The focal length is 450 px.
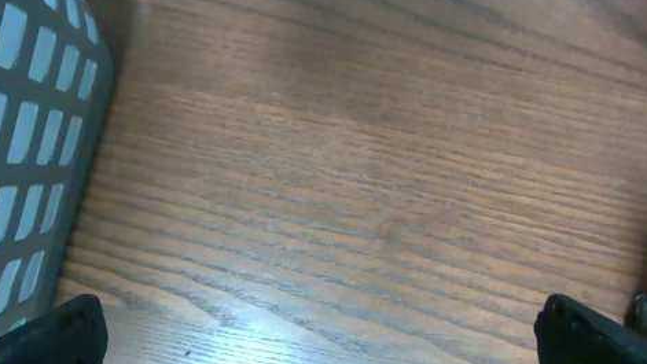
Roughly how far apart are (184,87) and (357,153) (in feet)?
0.387

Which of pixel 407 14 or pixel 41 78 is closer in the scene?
pixel 41 78

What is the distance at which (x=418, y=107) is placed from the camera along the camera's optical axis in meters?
0.281

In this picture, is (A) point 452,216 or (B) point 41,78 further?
(A) point 452,216

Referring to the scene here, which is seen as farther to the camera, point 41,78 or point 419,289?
point 419,289

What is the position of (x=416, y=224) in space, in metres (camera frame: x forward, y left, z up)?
(0.280, -0.058, -0.026)

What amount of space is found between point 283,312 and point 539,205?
17.2 centimetres

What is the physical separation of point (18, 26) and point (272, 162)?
150 mm

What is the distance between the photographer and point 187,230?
28.0 centimetres

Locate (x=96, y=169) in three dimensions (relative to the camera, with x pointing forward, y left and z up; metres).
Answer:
(0.280, 0.144, 0.008)

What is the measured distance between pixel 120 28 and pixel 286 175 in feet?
0.474

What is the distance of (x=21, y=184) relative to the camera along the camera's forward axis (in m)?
0.198

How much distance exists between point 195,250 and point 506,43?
237 mm

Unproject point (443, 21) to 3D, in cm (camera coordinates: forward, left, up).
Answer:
(28.3, -7.7, 10.3)

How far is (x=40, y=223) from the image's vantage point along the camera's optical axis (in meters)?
0.225

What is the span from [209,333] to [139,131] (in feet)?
0.440

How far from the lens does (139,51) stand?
282 millimetres

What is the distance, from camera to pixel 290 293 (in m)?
0.279

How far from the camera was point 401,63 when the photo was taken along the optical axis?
0.282m

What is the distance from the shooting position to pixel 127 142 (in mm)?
281

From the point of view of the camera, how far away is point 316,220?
280 millimetres
